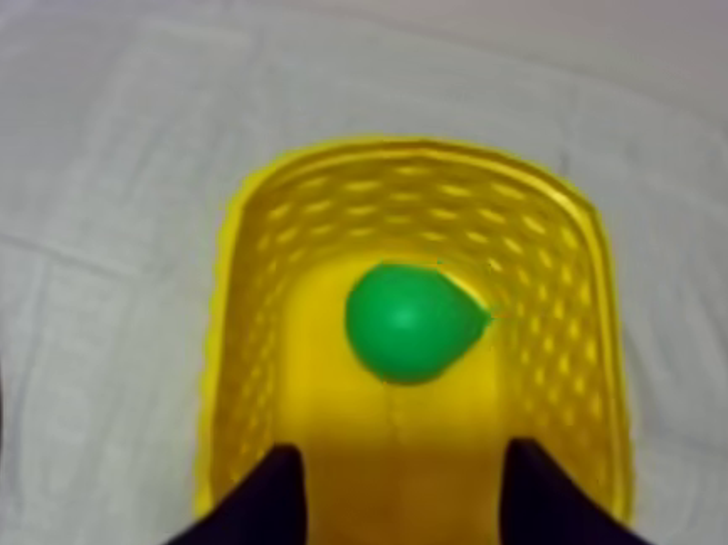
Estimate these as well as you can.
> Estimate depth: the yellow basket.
27 cm
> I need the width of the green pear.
7 cm
